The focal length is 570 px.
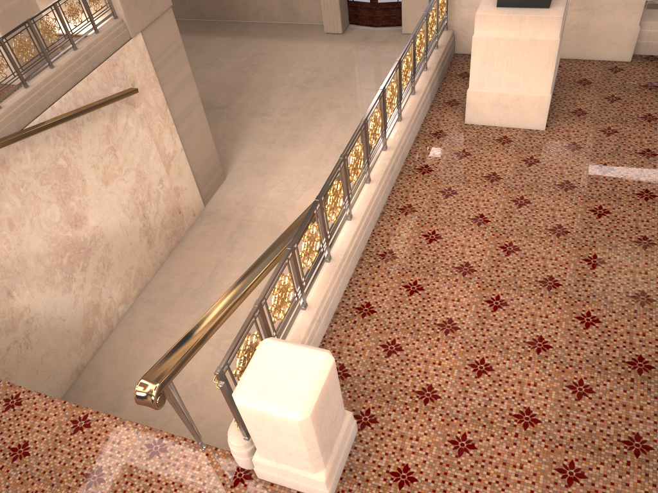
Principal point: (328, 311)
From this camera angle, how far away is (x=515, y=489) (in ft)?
9.68

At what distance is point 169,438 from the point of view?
11.2ft

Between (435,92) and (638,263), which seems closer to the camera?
(638,263)

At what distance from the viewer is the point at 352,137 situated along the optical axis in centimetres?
385

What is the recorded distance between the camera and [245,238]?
9094 millimetres

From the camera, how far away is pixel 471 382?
340 cm

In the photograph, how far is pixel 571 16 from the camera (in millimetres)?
5430

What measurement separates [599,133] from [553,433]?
9.83ft

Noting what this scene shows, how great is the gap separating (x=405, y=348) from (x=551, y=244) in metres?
1.40

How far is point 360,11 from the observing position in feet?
43.8

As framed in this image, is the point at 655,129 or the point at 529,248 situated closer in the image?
the point at 529,248

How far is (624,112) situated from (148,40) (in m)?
6.05

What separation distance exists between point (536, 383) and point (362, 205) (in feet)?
5.87

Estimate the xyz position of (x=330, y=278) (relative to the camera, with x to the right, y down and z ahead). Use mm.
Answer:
(11, -216, 3754)

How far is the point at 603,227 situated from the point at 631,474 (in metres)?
1.92

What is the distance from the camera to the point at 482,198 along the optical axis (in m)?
4.48

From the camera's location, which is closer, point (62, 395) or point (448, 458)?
point (448, 458)

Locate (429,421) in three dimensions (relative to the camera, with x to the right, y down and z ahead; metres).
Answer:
(0.58, 0.64, 3.27)

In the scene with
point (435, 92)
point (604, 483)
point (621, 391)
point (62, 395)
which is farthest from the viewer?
point (62, 395)

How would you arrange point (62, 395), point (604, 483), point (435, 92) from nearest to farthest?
point (604, 483)
point (435, 92)
point (62, 395)

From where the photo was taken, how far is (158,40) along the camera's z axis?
25.9 feet

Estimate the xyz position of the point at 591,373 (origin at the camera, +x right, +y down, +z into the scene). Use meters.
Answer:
(1.55, 0.37, 3.34)

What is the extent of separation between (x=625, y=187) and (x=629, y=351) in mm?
1608
